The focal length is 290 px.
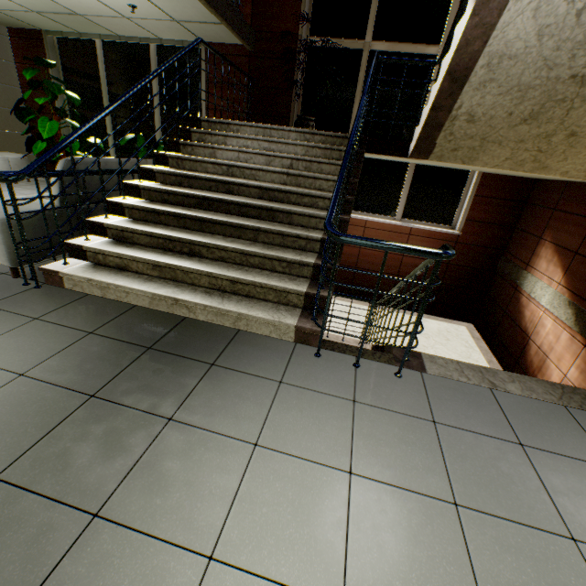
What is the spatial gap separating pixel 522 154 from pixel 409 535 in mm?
4170

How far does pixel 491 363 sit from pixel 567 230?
2.61 m

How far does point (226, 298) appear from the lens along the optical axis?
2611 mm

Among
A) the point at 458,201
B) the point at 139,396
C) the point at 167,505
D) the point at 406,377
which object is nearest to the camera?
the point at 167,505

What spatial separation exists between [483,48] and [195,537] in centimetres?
385

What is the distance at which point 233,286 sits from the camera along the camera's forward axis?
2705 mm

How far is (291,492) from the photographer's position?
1351 mm

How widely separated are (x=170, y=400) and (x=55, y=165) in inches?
372

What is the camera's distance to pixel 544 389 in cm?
226

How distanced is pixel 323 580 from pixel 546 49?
3820 millimetres

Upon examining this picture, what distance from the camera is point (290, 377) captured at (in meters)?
2.04

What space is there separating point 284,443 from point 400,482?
61cm

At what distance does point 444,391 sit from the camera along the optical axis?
211 cm

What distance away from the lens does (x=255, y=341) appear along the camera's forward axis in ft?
7.84

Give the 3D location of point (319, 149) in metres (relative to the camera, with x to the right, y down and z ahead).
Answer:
(0.35, -1.93, 3.94)

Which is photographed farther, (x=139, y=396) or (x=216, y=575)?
(x=139, y=396)

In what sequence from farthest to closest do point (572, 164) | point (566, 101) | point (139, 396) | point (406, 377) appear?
point (572, 164) > point (566, 101) > point (406, 377) > point (139, 396)

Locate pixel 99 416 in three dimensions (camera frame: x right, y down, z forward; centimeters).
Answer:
(-105, 67, 159)

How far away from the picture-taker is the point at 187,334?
7.73 ft

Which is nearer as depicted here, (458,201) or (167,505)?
(167,505)

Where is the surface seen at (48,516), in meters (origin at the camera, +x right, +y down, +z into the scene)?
(-0.96, 0.88, 1.15)

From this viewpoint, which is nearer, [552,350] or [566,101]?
[566,101]

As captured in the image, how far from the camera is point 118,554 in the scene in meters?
1.08
